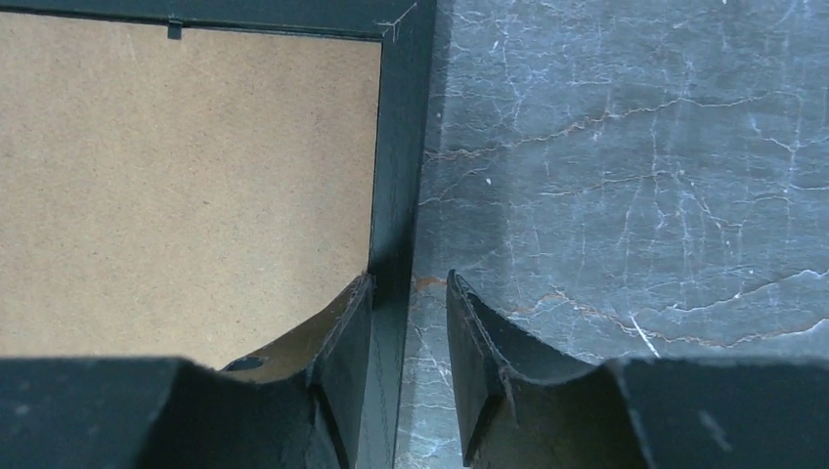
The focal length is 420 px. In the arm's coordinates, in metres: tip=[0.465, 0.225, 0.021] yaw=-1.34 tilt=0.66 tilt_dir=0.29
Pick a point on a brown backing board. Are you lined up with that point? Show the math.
Brown backing board: at (188, 144)
Going straight down, the gripper lands at: (409, 273)
Gap right in the image: about -0.078 m
Gap up in the image: about 0.048 m
Image right, in the arm's axes = (cos(yaw), sin(yaw)) = (cos(-1.34), sin(-1.34)) = (0.229, -0.973)
Image up, in the arm's axes = (-sin(yaw), cos(yaw)) = (0.973, 0.229)
Move = gap right * image right + gap up * image up = -0.078 * (0.229, -0.973) + 0.048 * (0.973, 0.229) = (0.029, 0.087) m
New position = tip + move = (0.465, 0.225) + (0.029, 0.087) = (0.494, 0.312) m
Length of the move = sqrt(0.029^2 + 0.087^2) = 0.092 m
Lined up (within 0.02 m)? 0.092 >= 0.02, so no
